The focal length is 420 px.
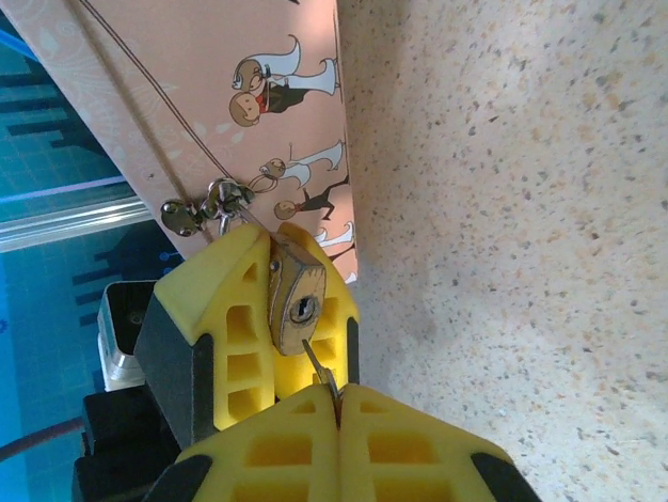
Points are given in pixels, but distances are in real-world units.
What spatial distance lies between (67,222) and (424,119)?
85.5cm

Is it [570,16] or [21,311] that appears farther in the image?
[21,311]

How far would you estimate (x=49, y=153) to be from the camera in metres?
0.70

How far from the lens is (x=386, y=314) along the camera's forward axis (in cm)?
27.3

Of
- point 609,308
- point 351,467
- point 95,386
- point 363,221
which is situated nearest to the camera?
point 351,467

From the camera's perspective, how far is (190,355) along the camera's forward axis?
0.11m

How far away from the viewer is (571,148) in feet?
0.42

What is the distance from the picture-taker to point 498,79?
0.476ft

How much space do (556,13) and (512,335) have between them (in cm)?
11.6

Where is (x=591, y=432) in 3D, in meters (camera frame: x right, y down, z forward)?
(0.092, 0.064, 0.146)

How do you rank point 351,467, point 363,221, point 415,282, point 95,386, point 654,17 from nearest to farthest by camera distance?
point 351,467 → point 654,17 → point 415,282 → point 363,221 → point 95,386

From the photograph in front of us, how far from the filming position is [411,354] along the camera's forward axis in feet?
0.84

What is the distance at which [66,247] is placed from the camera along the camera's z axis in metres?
0.82

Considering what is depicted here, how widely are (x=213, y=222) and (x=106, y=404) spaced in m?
0.08

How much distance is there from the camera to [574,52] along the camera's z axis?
0.12 meters

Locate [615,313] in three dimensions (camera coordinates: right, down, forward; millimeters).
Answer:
(87, 19, 127)

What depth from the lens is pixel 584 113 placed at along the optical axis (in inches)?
4.75

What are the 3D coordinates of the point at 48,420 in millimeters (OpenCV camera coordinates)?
(-465, 276, 671)

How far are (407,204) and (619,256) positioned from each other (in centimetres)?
11.1

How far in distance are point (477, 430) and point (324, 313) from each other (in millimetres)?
125

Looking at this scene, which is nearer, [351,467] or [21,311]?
[351,467]

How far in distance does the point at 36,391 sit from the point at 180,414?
757 millimetres

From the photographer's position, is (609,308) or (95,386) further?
(95,386)
